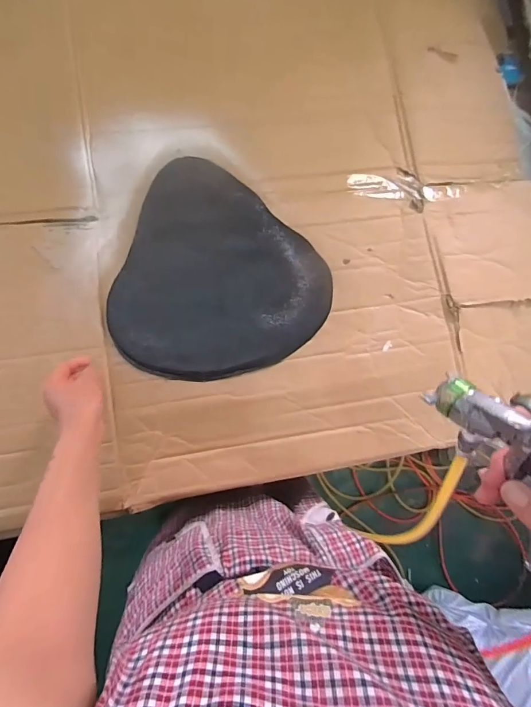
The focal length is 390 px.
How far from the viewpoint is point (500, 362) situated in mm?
657

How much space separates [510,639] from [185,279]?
1191 mm

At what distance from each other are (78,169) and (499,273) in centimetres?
72.1

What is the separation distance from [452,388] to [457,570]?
1.362 metres

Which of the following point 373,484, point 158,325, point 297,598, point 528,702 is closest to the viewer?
point 297,598

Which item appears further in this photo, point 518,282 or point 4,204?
point 518,282

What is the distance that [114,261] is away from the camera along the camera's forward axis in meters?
0.628

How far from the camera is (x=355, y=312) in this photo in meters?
0.644

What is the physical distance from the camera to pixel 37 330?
610mm

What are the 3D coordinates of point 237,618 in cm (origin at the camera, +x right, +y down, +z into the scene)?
(-2.0, 18.7, 27.7)

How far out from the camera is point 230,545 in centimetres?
45.8

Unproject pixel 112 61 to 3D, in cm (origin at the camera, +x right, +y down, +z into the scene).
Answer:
(-26.0, -49.9, 67.0)

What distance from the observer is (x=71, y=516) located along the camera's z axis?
0.392m

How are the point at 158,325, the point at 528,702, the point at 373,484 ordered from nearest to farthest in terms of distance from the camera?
the point at 158,325
the point at 528,702
the point at 373,484

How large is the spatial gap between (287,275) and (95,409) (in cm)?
34.5

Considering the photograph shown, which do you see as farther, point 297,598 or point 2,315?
point 2,315

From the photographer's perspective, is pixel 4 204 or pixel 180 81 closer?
pixel 4 204

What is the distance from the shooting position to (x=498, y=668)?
0.970 m

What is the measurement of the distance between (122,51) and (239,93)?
20.8 cm

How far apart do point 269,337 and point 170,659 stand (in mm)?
439

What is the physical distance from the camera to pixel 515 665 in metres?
0.946

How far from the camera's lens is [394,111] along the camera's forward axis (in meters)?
0.705

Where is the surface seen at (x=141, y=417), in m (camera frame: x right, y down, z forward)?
(-0.187, 0.097, 0.594)
